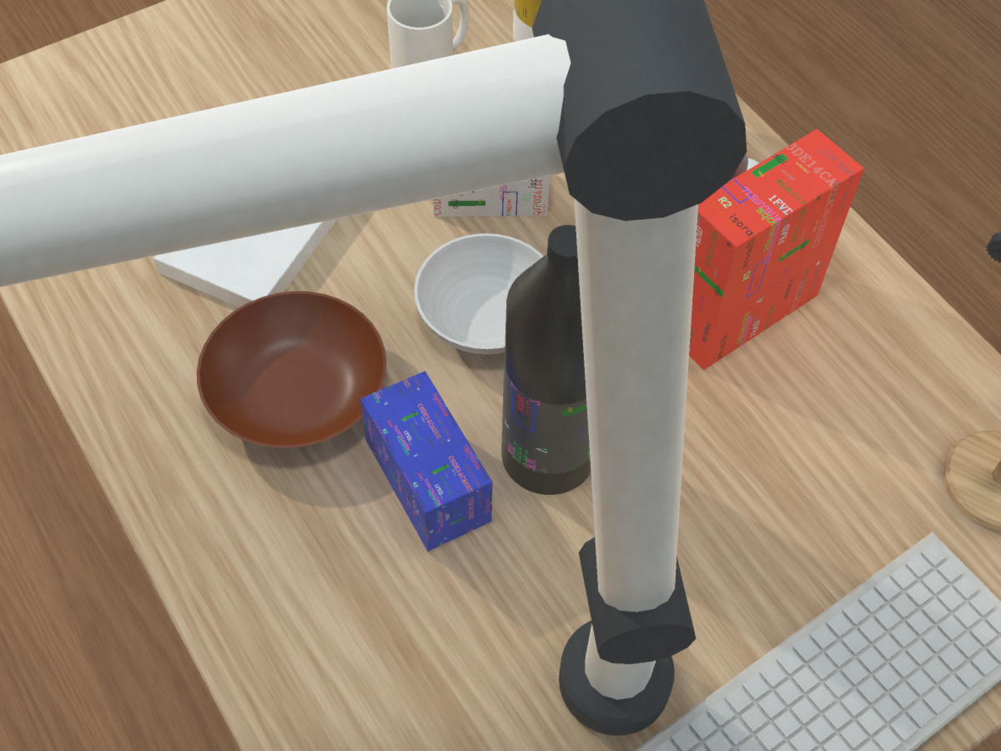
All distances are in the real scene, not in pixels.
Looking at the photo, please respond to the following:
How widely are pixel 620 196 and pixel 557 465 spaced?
25.63 inches

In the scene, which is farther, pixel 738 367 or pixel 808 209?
pixel 738 367

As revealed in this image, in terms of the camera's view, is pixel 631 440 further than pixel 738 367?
No

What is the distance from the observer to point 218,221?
0.529m

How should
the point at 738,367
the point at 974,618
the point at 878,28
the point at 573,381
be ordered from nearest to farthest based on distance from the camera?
the point at 573,381 → the point at 974,618 → the point at 738,367 → the point at 878,28

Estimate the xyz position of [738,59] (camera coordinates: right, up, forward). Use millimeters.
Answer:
(510, 676, 2798)

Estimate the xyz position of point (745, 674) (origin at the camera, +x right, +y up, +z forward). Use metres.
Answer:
(0.204, -0.249, 1.086)

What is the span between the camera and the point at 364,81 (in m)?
0.519

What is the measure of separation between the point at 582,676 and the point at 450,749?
0.404 ft

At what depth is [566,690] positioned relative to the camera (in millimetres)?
1058

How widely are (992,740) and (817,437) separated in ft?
3.333

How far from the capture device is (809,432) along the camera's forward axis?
4.045 ft

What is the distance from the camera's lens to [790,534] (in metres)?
1.174

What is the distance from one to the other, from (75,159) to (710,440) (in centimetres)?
80.1

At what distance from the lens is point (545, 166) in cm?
51.4

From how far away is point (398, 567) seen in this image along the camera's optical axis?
1.150 metres

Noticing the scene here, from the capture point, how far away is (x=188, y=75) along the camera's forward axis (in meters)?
1.479
